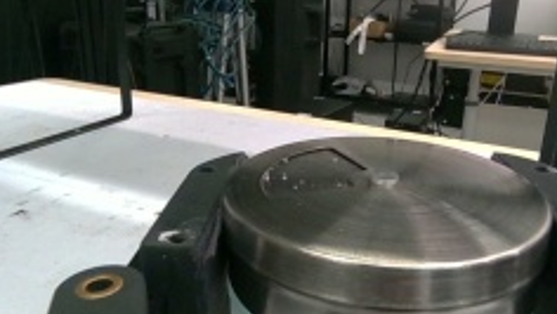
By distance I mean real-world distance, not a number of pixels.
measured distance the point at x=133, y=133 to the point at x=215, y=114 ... 9 centimeters
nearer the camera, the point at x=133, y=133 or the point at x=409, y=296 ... the point at x=409, y=296
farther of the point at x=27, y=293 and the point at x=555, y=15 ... the point at x=555, y=15
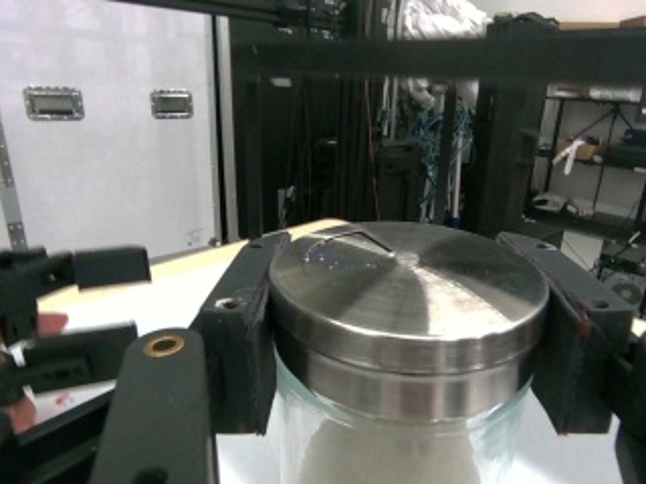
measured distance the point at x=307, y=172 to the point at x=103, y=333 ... 195 centimeters
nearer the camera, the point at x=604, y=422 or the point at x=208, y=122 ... the point at x=604, y=422
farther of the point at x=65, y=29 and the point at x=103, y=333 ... the point at x=65, y=29
